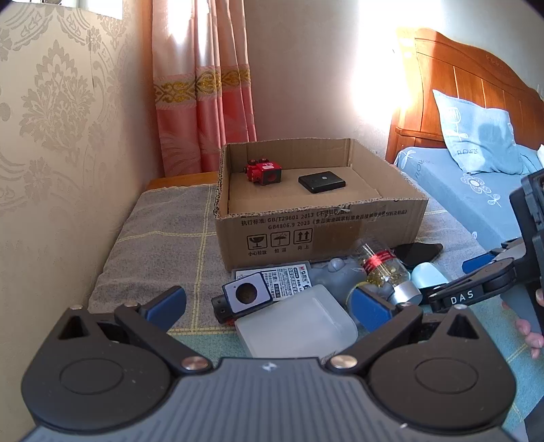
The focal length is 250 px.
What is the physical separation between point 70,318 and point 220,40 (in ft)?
2.344

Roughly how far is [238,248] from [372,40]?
1.197 m

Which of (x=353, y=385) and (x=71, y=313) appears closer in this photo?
(x=353, y=385)

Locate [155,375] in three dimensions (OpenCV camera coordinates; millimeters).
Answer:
(-29, 37, 51)

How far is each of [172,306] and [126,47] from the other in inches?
19.50

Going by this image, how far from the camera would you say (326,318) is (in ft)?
0.616

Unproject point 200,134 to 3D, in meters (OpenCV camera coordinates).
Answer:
(-0.159, -0.218, 0.544)

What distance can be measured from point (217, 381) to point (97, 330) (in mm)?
48

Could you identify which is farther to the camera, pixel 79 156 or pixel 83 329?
pixel 79 156

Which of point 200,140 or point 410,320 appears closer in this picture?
point 410,320

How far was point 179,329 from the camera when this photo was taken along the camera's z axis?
0.731 ft

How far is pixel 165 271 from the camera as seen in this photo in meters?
0.280

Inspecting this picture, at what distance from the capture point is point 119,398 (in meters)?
0.041

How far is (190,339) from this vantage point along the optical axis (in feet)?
0.709

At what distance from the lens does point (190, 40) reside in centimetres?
39.7

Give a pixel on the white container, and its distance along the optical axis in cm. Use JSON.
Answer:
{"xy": [296, 325], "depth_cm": 18.6}

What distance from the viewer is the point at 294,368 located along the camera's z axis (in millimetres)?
58

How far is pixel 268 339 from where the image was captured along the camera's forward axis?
178 millimetres
